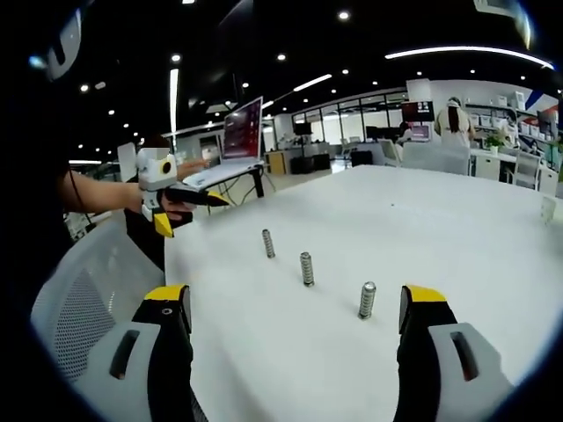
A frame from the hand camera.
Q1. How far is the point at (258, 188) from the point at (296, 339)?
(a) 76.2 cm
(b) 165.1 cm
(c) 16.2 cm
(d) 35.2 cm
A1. (a) 76.2 cm

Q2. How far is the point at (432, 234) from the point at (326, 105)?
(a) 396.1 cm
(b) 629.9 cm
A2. (b) 629.9 cm

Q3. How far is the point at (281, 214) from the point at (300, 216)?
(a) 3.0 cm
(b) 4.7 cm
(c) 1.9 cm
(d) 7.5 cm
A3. (d) 7.5 cm

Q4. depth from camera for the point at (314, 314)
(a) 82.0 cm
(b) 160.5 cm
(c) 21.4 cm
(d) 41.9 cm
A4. (c) 21.4 cm

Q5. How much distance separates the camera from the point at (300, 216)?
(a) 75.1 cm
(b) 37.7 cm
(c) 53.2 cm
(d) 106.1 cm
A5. (c) 53.2 cm

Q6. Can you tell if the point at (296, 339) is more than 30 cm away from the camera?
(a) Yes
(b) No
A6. (b) No

